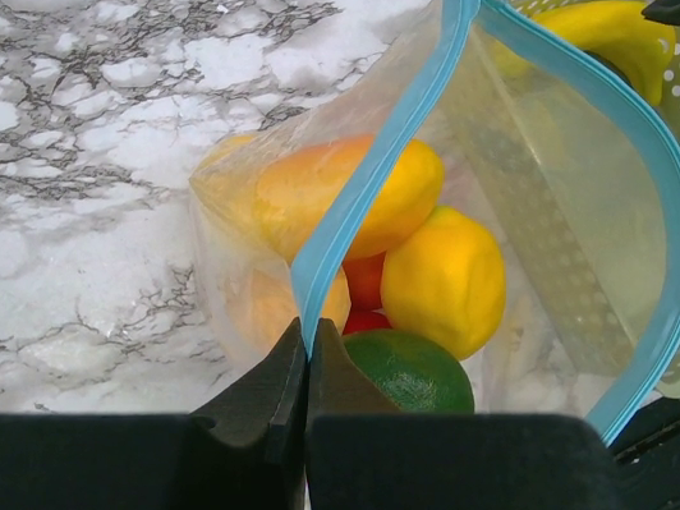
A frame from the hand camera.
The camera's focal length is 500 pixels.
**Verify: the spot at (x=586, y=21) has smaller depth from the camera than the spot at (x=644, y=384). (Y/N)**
N

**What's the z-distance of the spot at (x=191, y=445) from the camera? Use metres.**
around 0.037 meters

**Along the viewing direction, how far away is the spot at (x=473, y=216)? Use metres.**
around 0.391 meters

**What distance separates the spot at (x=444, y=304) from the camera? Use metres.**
around 0.241 meters

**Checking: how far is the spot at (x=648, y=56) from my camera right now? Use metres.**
around 0.389 meters

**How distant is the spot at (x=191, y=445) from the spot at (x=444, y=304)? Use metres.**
around 0.214 meters

